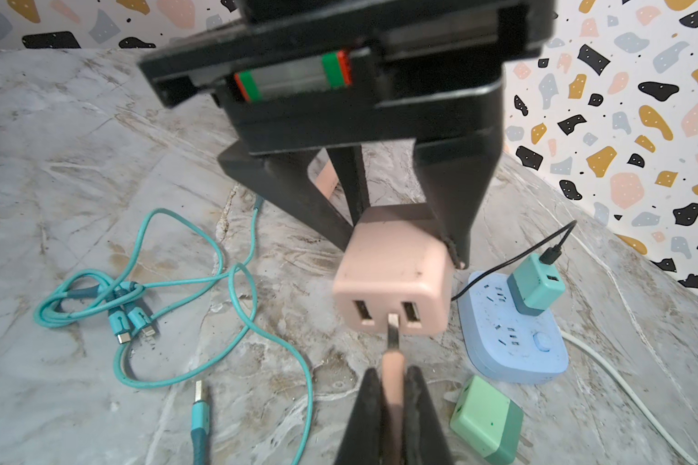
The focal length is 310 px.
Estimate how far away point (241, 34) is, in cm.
6.7
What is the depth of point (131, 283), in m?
0.226
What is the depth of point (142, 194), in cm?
29.8
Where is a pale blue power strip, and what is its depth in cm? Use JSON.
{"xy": [515, 344], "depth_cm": 28.2}
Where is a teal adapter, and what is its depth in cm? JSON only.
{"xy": [536, 285], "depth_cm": 28.9}
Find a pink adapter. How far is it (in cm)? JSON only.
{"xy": [396, 270], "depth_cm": 10.6}
